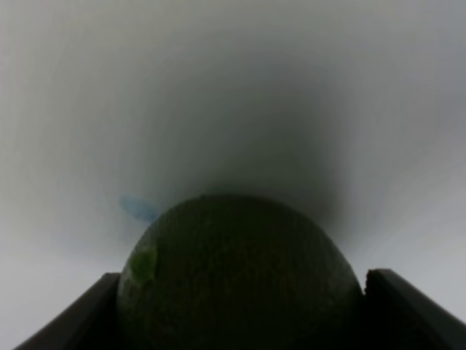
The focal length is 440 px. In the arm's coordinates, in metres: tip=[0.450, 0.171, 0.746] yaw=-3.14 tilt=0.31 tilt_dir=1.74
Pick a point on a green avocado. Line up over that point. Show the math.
Green avocado: pixel (230, 273)
Going straight down, the gripper lands at: (241, 209)
Gap right in the picture ≈ -0.005 m
Gap up in the picture ≈ 0.028 m (measured in the arm's xy plane; from this camera angle, the point appears below the landing spot)
Picture right, in the arm's axes = (cos(yaw), sin(yaw)) = (cos(-3.14), sin(-3.14)) = (-1.000, -0.002)
Picture up, in the arm's axes = (-sin(yaw), cos(yaw)) = (0.002, -1.000)
Move = gap right × picture right + gap up × picture up = -0.005 × (-1.000, -0.002) + 0.028 × (0.002, -1.000) = (0.005, -0.028) m
New position = tip + move = (0.450, 0.171) + (0.005, -0.028) = (0.455, 0.143) m
Length of the move = √(0.005² + (-0.028)²) = 0.028 m
Lined up before the move (within 0.02 m)? 0.028 ≥ 0.02, so no
